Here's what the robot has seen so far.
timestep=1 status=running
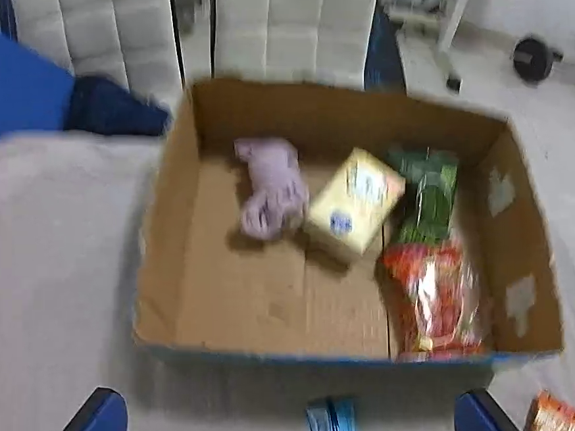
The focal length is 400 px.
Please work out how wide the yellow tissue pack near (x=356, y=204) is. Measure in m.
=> 0.076 meters.
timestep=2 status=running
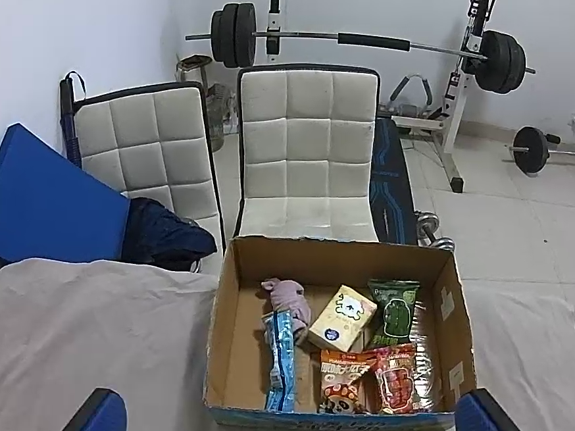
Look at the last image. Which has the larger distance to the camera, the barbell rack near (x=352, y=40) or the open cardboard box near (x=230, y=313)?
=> The barbell rack.
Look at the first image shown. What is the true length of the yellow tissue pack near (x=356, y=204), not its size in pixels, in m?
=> 0.121 meters.
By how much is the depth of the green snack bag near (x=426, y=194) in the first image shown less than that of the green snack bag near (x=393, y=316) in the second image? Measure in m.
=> 0.188 meters.
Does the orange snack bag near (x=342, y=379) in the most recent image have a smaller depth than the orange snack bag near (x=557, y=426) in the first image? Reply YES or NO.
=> NO.
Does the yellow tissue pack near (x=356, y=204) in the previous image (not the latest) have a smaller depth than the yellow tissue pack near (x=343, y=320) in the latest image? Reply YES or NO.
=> YES.
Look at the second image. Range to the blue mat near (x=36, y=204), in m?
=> 0.826 meters.
